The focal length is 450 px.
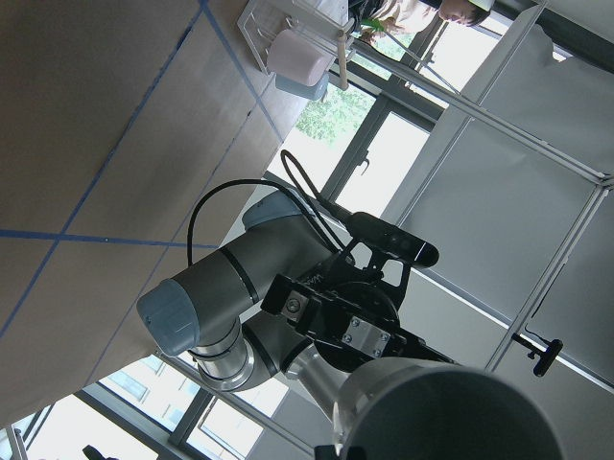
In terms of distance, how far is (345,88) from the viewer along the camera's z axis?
3.101 feet

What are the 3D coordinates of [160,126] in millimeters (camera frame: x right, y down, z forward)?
(-237, -171, 721)

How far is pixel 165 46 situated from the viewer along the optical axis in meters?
0.618

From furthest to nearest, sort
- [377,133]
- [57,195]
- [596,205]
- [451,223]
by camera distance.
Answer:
[377,133]
[451,223]
[596,205]
[57,195]

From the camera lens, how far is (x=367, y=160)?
2.841 meters

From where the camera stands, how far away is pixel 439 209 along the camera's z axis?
264.8cm

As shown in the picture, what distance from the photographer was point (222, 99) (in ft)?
2.843

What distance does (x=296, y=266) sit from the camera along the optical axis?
0.525 metres

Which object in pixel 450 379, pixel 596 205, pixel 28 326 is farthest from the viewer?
pixel 596 205

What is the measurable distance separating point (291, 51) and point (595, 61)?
8.978 feet

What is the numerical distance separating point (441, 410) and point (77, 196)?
0.570 m

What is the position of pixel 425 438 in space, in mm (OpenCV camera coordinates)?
(65, 113, 245)

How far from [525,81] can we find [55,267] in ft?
9.489

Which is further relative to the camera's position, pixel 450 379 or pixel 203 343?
pixel 203 343

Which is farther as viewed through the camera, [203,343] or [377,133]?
[377,133]

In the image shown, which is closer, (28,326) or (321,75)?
(28,326)

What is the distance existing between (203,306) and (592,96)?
3.039 metres

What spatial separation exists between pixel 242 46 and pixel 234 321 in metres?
0.537

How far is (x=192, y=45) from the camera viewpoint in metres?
0.676

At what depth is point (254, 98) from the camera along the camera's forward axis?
1014 mm

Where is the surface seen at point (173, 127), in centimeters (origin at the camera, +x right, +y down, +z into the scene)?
(-22.9, -17.9, 76.0)

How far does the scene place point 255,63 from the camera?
3.001 ft

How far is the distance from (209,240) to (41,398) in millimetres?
574
